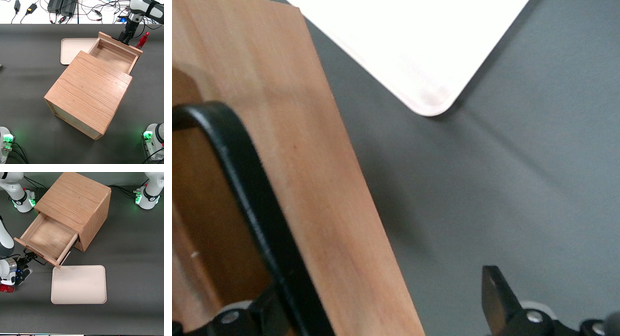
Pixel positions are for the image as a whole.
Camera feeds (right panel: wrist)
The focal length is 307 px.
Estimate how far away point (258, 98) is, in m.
0.159
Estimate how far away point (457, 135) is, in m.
0.354
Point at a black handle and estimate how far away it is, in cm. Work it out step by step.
Location: (252, 206)
Edge pixels: (187, 104), (331, 326)
Size in pixels = sqrt((331 - 187)^2 + (326 - 104)^2) = 265 px
True size: about 10.5 cm
Depth = focal length * true size / size in pixels = 307 * 10.5 / 265 = 12.2 cm
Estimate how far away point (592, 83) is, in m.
0.281
